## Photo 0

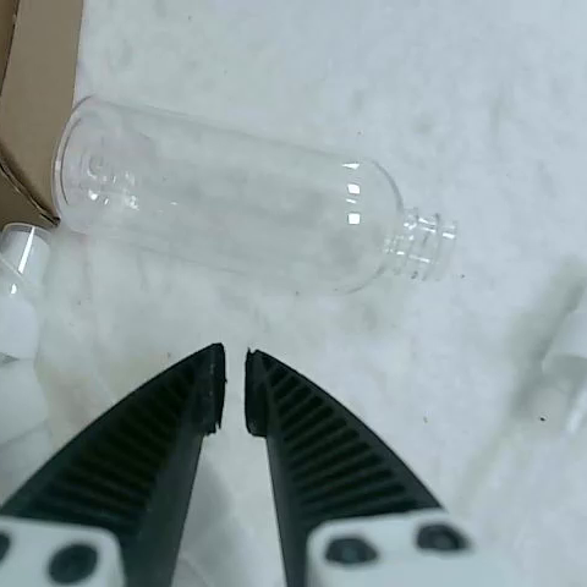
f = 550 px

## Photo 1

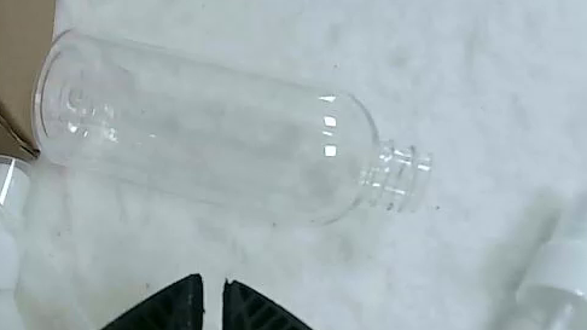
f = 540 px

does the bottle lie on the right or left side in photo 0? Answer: Left.
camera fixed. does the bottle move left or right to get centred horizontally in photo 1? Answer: Right.
